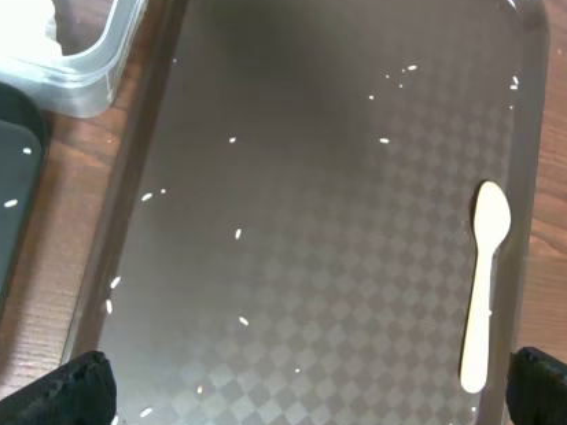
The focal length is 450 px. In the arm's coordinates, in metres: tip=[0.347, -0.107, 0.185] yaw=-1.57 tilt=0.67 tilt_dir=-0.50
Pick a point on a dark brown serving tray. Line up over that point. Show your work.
Dark brown serving tray: at (345, 89)
Going straight down, the gripper lands at: (191, 306)
Error right in the picture ≈ 0.101 m
Error up in the picture ≈ 0.153 m
Picture right, in the arm's axes = (cos(yaw), sin(yaw)) = (cos(-1.57), sin(-1.57)) = (0.001, -1.000)
Picture up, in the arm's axes = (-sin(yaw), cos(yaw)) = (1.000, 0.001)
Move = error right × picture right + error up × picture up = 0.101 × (0.001, -1.000) + 0.153 × (1.000, 0.001) = (0.153, -0.101) m
Goal = tip + move = (0.347, -0.107) + (0.153, -0.101) = (0.500, -0.208) m
Length of the move = √(0.153² + (-0.101)²) = 0.183 m
Lined up already (within 0.02 m)? 0.183 ≥ 0.02, so no
